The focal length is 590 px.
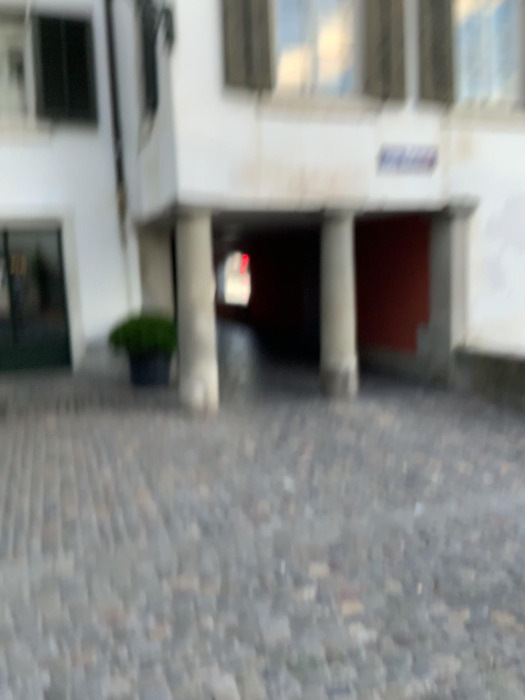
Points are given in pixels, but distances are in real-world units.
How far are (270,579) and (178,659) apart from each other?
629 millimetres

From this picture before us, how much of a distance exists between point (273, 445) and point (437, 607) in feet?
7.43

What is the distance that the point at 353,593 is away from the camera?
252 centimetres

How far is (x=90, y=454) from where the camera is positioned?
430 cm

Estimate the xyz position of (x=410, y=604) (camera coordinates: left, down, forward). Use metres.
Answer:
(-0.62, 1.09, 2.45)

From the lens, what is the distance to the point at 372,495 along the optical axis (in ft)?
11.9

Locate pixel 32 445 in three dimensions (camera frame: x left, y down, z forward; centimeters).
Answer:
(174, 79, 447)

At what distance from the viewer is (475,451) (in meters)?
4.50

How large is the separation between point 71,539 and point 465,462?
2.74 metres

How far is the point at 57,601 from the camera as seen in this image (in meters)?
2.44

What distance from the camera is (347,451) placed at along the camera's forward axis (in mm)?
4484

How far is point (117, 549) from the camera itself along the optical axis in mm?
2904

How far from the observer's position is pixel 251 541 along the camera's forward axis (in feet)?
9.78

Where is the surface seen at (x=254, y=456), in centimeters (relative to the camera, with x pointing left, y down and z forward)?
(5, 84, 432)

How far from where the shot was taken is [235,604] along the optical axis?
2432mm

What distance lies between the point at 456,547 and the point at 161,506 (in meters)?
1.63

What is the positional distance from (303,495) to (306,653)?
1.48 m
